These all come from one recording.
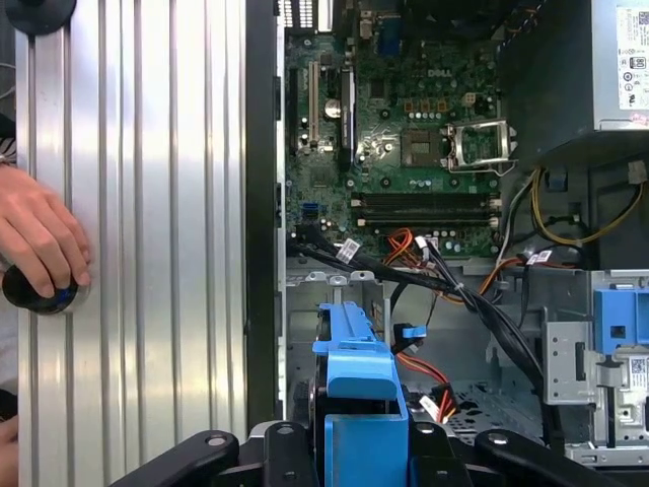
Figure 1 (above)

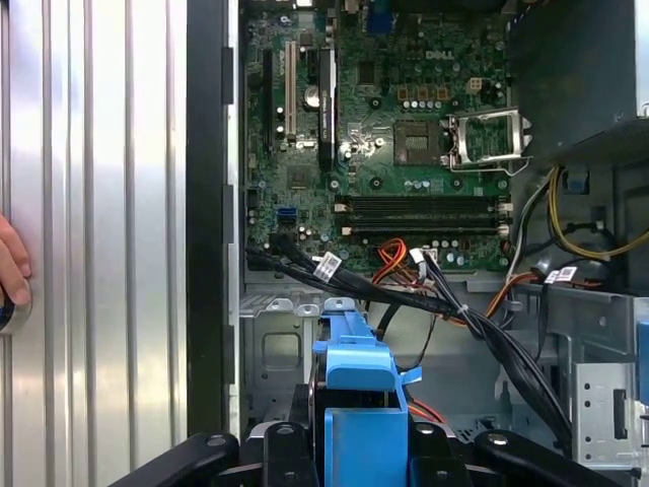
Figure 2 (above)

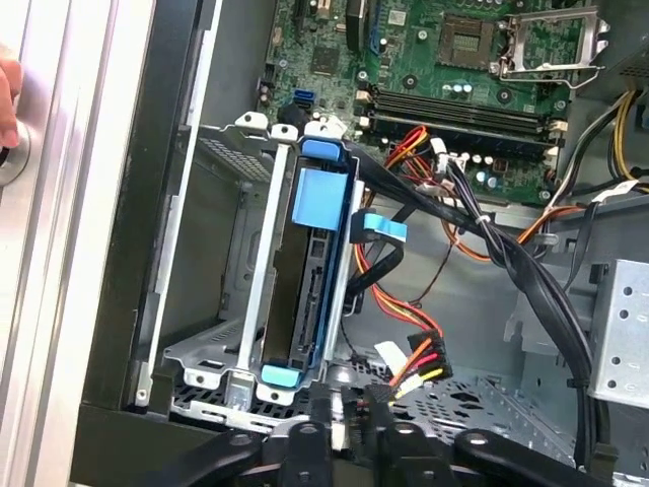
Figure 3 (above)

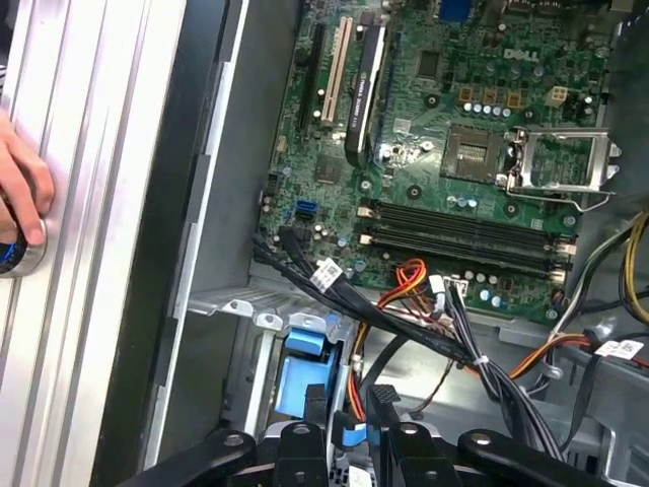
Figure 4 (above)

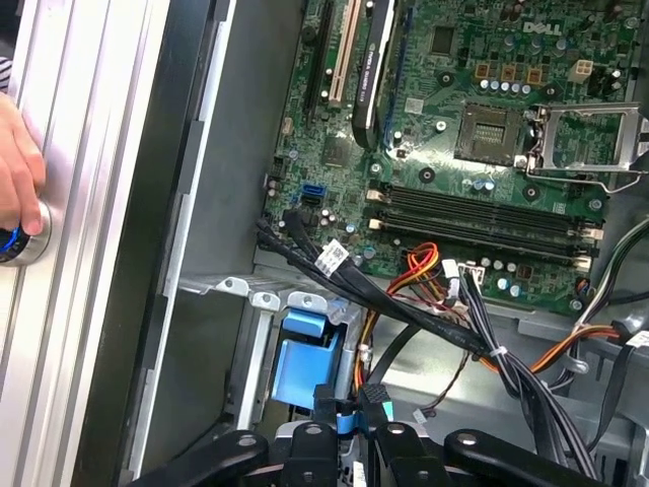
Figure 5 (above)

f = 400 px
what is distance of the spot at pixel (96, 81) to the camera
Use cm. 37.5
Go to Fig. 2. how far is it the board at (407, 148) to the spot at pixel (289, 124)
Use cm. 11.0
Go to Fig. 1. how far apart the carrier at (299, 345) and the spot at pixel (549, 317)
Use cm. 24.8
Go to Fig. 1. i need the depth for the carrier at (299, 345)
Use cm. 44.5
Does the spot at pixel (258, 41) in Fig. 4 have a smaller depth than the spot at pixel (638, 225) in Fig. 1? yep
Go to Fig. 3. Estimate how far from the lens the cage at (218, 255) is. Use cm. 31.3
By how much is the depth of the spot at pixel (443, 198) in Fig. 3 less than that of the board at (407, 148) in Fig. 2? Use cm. 9.2
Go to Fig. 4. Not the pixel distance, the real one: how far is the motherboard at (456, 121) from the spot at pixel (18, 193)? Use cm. 37.5
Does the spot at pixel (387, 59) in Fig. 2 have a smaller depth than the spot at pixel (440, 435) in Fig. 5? nope
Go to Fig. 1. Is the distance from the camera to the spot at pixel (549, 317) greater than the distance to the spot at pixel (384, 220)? nope
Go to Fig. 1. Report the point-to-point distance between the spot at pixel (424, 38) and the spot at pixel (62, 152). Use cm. 41.5
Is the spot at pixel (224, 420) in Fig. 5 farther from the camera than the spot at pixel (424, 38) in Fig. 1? nope
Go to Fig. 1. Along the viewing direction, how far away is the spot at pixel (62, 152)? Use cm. 44.8
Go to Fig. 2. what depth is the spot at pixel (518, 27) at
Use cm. 37.0
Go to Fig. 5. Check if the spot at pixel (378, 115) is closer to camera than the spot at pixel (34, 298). yep
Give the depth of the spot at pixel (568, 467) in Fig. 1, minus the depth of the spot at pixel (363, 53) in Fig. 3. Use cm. -22.6
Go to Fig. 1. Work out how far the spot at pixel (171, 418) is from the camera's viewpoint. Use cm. 44.7
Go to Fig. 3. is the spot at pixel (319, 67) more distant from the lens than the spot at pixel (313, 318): yep
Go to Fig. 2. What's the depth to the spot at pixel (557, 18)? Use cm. 31.1
